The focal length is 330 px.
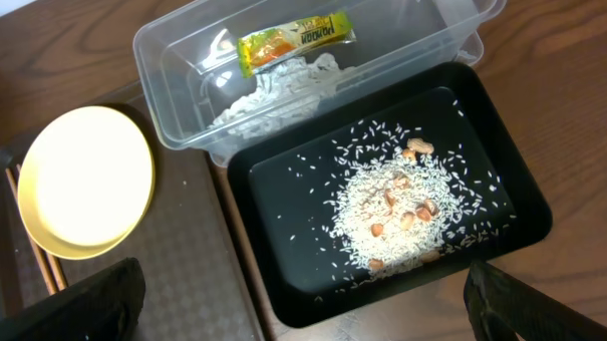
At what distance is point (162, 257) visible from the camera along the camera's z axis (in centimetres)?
37.8

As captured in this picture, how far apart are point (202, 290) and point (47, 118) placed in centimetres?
32.0

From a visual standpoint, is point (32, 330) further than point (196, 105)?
No

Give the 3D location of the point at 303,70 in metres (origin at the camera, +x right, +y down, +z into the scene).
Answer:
(0.000, -0.114, 0.369)

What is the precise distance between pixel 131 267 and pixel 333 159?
0.937 ft

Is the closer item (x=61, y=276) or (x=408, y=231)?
(x=408, y=231)

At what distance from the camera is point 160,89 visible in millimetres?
311

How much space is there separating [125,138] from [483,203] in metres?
0.419

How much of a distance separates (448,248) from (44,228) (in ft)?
1.566

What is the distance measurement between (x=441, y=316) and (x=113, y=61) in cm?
50.3

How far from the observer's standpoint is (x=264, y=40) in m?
0.365

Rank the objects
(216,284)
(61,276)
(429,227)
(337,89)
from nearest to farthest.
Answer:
(337,89) → (429,227) → (216,284) → (61,276)

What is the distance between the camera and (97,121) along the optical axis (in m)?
0.411

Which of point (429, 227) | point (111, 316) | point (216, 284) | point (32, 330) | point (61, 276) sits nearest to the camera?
point (32, 330)

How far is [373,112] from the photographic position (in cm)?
36.3

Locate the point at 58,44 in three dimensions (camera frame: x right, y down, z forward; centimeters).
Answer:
(-34.8, -17.9, 45.3)

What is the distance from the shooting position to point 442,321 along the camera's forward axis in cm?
32.5

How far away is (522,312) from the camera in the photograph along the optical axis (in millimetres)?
67

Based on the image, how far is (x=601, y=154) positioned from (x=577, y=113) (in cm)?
4.6

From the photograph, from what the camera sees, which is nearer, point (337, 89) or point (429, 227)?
point (337, 89)

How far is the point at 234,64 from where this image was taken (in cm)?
38.8

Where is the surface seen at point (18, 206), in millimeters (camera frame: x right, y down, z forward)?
(-374, 47, 419)

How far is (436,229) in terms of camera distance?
335 millimetres
